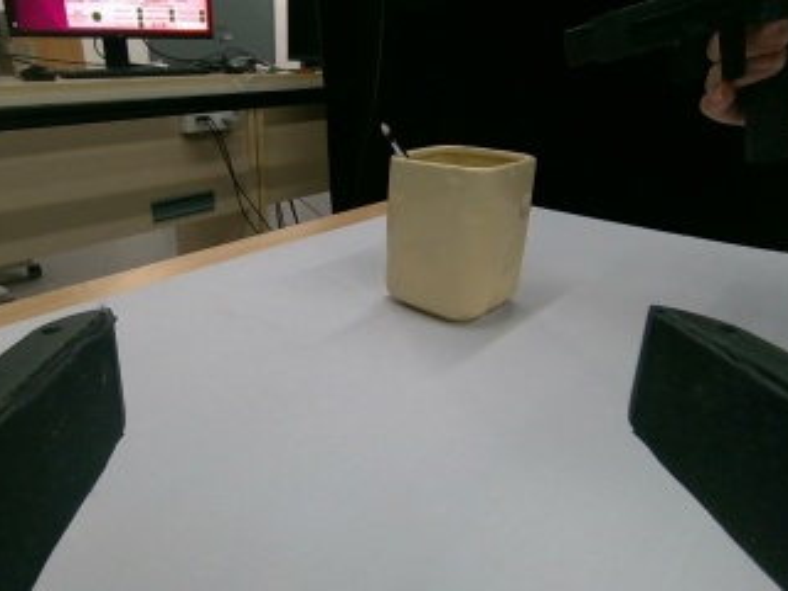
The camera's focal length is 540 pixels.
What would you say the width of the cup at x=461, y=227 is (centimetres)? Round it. ~10 cm.
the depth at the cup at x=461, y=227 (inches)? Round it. ~14 in.
